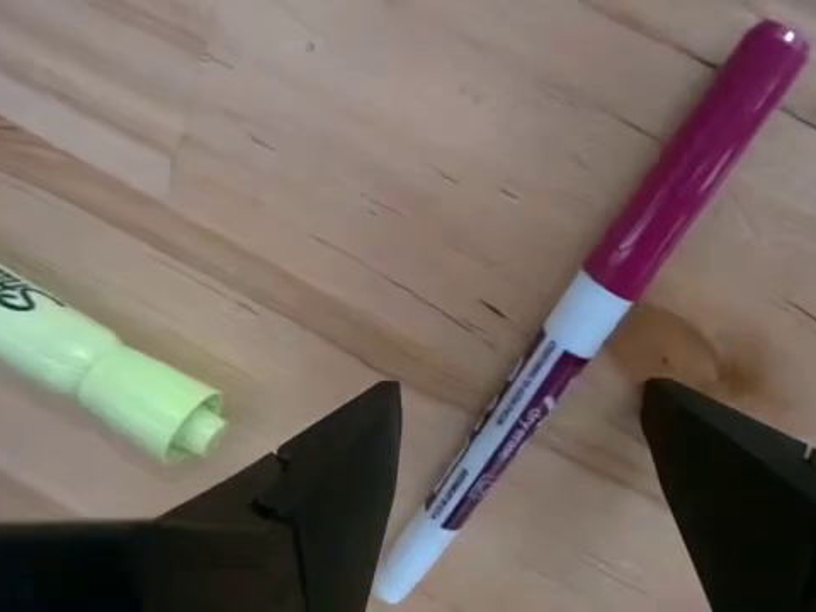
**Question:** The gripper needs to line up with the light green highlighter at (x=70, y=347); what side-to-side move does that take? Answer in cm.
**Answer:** Left by 9.4 cm

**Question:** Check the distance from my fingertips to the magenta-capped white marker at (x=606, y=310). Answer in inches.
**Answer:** 1.1 in

